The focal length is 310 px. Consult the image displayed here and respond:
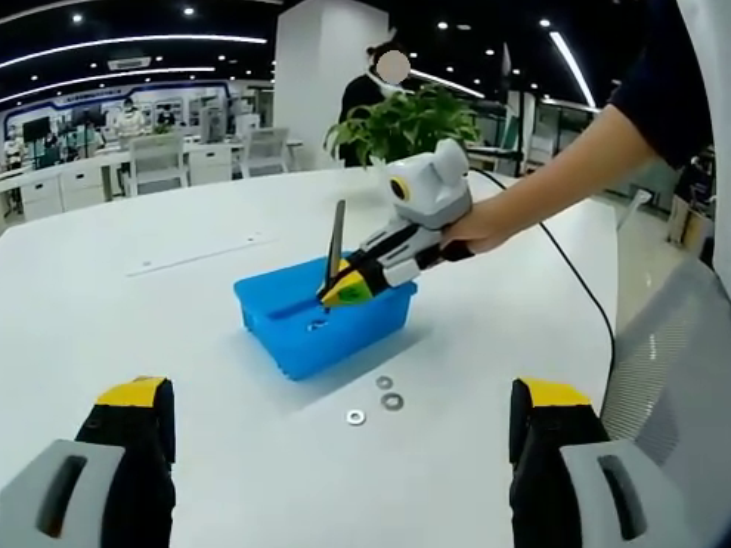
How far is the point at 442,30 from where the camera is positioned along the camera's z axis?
335.2 centimetres

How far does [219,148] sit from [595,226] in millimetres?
2736

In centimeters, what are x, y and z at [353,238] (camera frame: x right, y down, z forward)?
(-2.3, -6.8, 59.8)

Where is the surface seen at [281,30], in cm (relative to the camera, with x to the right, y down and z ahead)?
(-103.2, -311.0, 299.4)

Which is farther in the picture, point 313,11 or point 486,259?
point 313,11

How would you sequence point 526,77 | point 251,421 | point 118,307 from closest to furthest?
point 251,421, point 118,307, point 526,77

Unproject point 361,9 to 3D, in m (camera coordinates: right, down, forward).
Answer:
(0.020, -3.129, 2.736)

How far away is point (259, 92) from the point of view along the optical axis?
4.961 metres

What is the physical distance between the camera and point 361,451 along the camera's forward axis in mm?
209

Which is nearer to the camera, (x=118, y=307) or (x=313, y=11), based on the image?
(x=118, y=307)

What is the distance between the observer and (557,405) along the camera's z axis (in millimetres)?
82

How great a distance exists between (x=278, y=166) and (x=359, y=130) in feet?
7.781

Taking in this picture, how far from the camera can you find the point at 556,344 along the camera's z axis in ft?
1.080

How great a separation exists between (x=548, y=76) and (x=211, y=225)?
5831 millimetres

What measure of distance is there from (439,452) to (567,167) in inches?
11.12

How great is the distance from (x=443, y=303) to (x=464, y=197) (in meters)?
0.166

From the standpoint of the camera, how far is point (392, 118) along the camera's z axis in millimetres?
706

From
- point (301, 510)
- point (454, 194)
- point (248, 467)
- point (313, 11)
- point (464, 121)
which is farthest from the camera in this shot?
point (313, 11)

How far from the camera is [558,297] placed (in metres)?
0.434

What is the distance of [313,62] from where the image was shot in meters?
2.802

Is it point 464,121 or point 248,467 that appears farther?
point 464,121

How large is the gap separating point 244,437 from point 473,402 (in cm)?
19.6

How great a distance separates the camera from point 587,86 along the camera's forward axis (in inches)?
139.10
